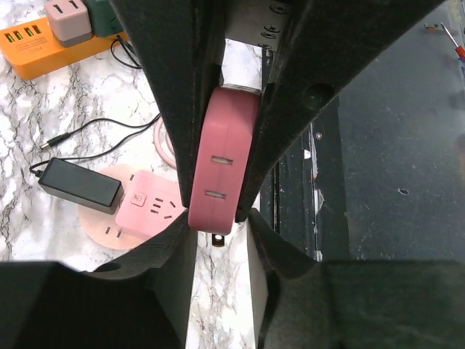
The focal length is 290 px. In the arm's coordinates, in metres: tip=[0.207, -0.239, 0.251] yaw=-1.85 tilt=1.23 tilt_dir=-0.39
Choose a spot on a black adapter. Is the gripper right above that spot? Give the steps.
Black adapter: at (67, 181)
Where the gripper would land: (222, 214)
Error right in the picture ~ -0.115 m
Error up in the picture ~ 0.056 m
Picture right, in the arm's axes = (cos(yaw), sin(yaw)) = (cos(-1.85), sin(-1.85)) = (-0.276, -0.961)
Picture up, in the arm's axes = (-sin(yaw), cos(yaw)) = (0.961, -0.276)
Move = error right * picture right + error up * picture up = -0.115 * (-0.276, -0.961) + 0.056 * (0.961, -0.276) = (0.086, 0.095) m
Target = tip + move = (0.207, -0.239) + (0.086, 0.095) = (0.293, -0.144) m
Length of the move = sqrt(0.086**2 + 0.095**2) = 0.128 m
Lined up (within 0.02 m)? 0.128 >= 0.02, so no
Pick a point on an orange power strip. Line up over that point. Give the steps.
Orange power strip: at (30, 46)
Where the gripper would land: (222, 214)
Error right in the picture ~ -0.191 m
Error up in the picture ~ 0.228 m
Picture right, in the arm's axes = (cos(yaw), sin(yaw)) = (cos(-1.85), sin(-1.85)) = (-0.276, -0.961)
Picture up, in the arm's axes = (-sin(yaw), cos(yaw)) = (0.961, -0.276)
Move = error right * picture right + error up * picture up = -0.191 * (-0.276, -0.961) + 0.228 * (0.961, -0.276) = (0.272, 0.121) m
Target = tip + move = (0.207, -0.239) + (0.272, 0.121) = (0.479, -0.118) m
Length of the move = sqrt(0.272**2 + 0.121**2) = 0.298 m
Already lined up (within 0.02 m)? 0.298 >= 0.02, so no
